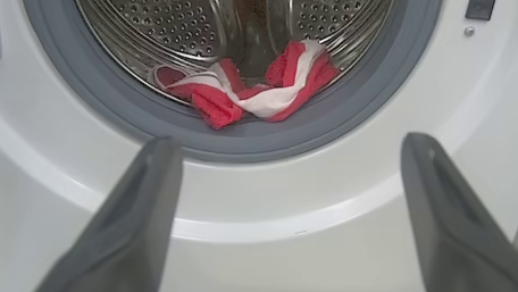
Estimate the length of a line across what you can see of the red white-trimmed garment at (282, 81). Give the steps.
Physical size ≈ 15.5 cm
Opposite edges: (186, 99), (337, 72)
Apparent size = √((337 - 186)² + (99 - 72)²) = 153 px
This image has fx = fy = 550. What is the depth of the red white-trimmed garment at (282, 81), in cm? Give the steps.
Depth = focal length · physical size / apparent size = 550 · 15.5 / 153 = 55.7 cm
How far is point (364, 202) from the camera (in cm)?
54.1
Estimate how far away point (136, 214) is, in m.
0.09
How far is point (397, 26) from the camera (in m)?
0.48
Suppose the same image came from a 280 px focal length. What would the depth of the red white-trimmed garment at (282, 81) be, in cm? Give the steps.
Depth = focal length · physical size / apparent size = 280 · 15.5 / 153 = 28.4 cm
